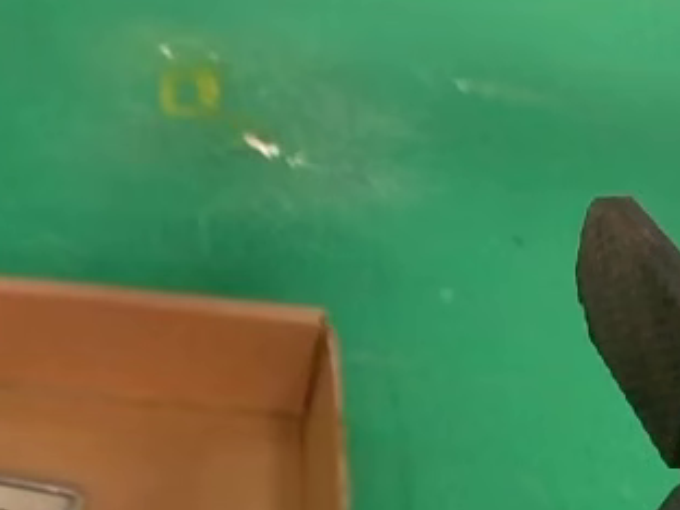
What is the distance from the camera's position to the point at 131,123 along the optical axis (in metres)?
0.464

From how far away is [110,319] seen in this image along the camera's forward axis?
1.050 feet

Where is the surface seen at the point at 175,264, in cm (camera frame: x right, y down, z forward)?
(-7.2, 0.4, 40.9)

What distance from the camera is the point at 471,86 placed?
530 millimetres

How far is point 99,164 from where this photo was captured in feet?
1.449

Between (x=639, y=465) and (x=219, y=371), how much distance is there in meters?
0.163

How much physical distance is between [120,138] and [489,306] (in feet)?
0.626

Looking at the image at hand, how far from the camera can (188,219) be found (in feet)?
1.405

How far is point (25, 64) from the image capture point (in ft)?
1.584

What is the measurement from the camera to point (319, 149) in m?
0.475

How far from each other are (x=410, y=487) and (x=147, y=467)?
95 mm

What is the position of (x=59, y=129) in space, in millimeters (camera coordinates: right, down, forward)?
(-140, -62, 455)

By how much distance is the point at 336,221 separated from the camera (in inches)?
17.42

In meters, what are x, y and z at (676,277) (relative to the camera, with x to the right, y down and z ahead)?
(0.045, 0.003, 0.139)

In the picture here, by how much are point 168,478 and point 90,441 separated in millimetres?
32

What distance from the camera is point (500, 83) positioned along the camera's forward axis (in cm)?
53.4
